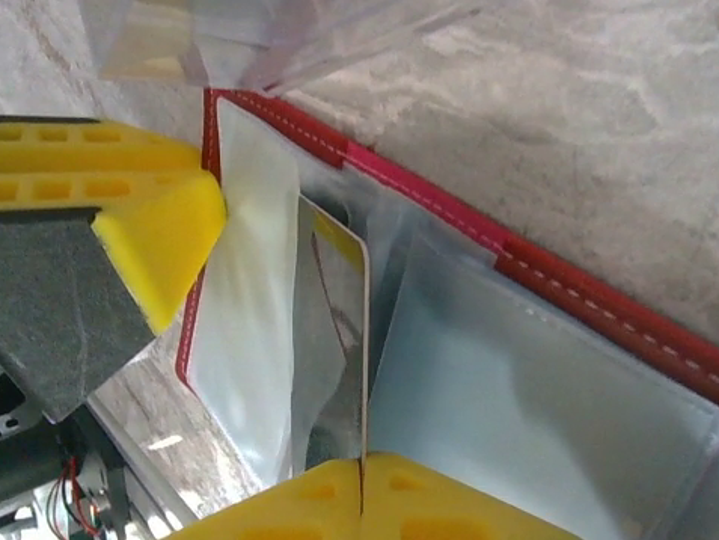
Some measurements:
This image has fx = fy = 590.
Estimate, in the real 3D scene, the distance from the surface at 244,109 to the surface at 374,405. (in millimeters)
80 mm.
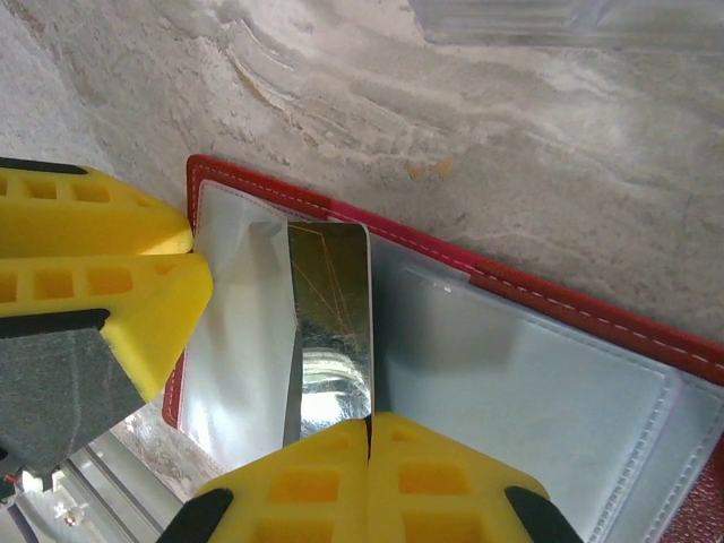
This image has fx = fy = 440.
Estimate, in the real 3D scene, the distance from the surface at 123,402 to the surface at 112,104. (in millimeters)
116 mm.
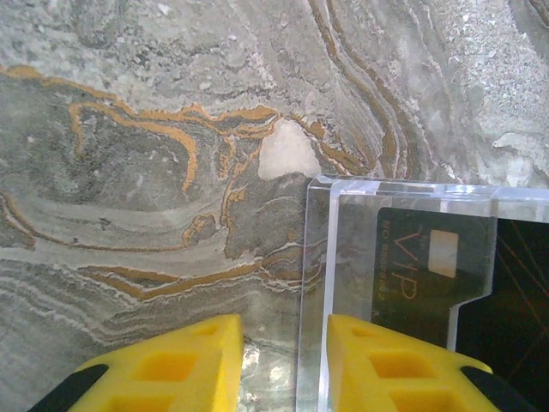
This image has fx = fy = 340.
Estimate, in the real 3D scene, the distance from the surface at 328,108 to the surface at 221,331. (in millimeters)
71 mm.
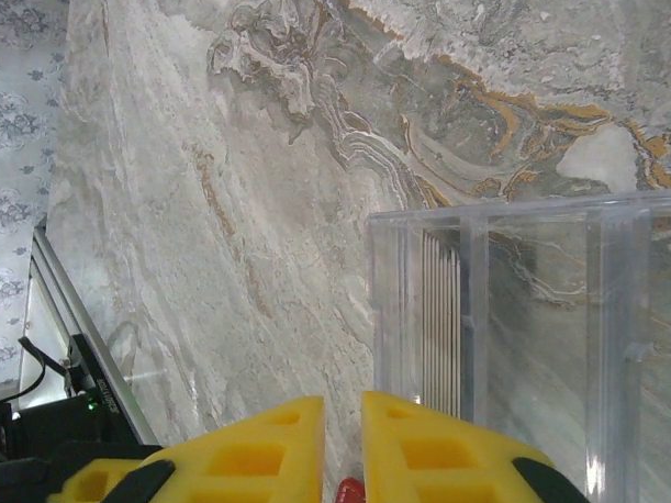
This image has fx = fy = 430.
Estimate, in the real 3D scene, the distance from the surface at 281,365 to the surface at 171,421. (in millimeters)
142 mm.
